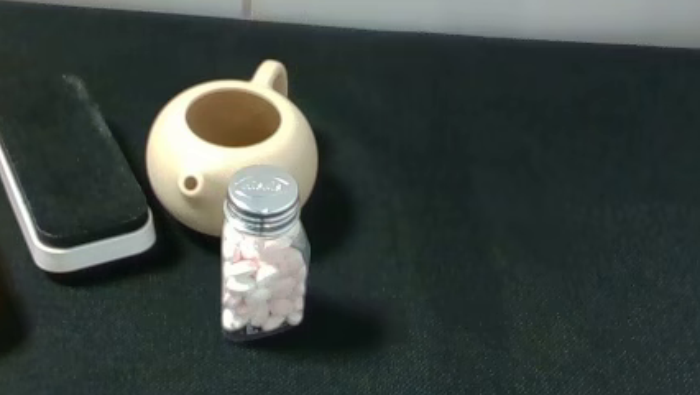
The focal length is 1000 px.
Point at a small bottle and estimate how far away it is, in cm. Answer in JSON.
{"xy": [265, 249], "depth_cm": 43.6}
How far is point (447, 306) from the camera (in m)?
0.509
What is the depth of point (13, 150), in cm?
51.0
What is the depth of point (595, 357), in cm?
49.7
